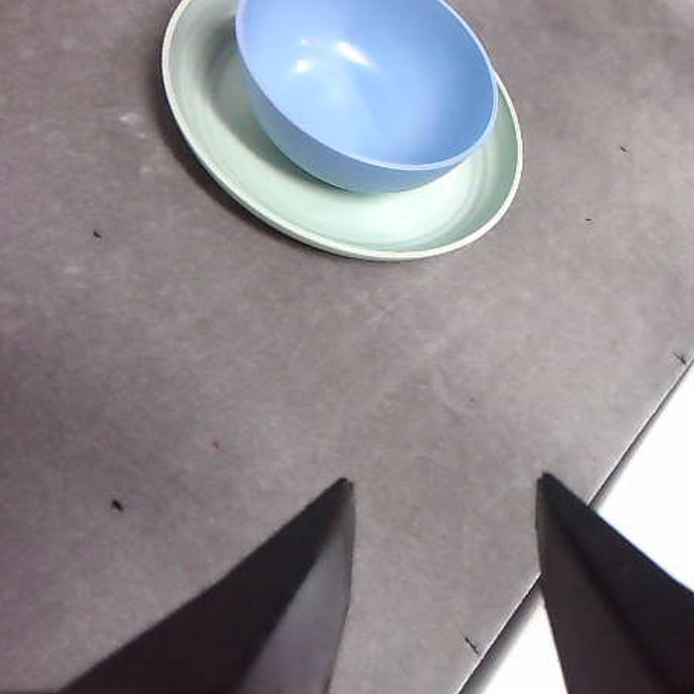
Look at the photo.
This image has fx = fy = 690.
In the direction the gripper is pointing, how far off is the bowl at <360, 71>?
334 mm
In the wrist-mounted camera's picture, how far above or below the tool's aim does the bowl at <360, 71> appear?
up by 70 mm
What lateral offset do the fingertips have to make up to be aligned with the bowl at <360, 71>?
left by 52 mm
